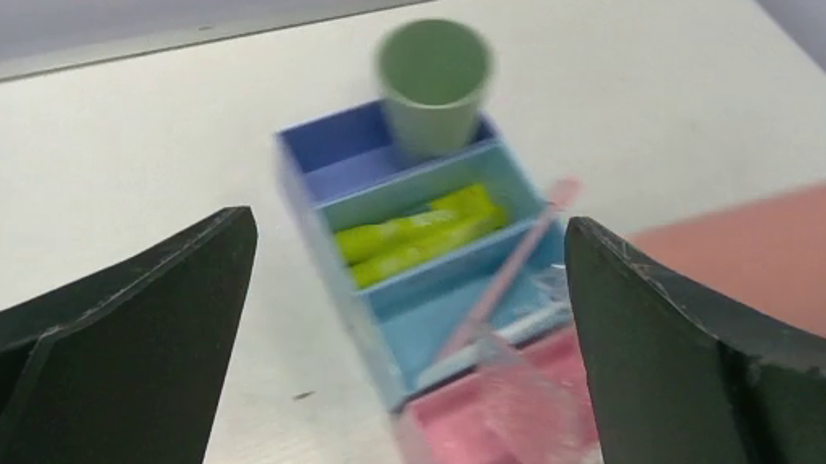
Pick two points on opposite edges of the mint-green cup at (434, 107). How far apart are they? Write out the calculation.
Actual span ≈ 10.6 cm
Edges: (434, 18), (434, 156)
Span in pixels = 156 - 18 = 138 px
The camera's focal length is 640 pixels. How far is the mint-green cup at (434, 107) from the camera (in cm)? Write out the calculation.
Depth = focal length · actual span / span in pixels = 640 · 10.6 / 138 = 49.2 cm
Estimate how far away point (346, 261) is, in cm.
49.0
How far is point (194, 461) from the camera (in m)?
0.116
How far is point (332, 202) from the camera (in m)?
0.468
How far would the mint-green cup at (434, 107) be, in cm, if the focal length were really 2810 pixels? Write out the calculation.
Depth = focal length · actual span / span in pixels = 2810 · 10.6 / 138 = 215.8 cm
